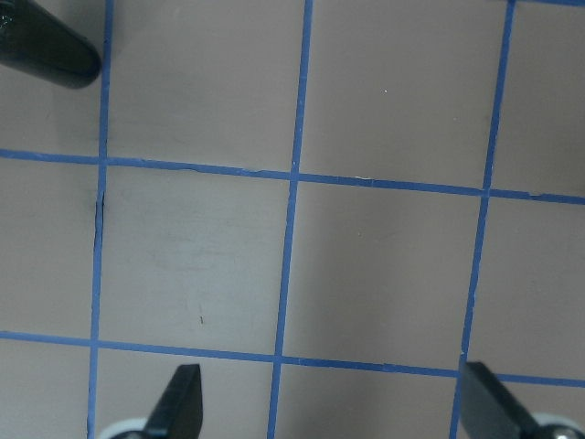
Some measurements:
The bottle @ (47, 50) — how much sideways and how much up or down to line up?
0.255 m left, then 0.197 m up

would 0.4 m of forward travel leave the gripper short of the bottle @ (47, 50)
no

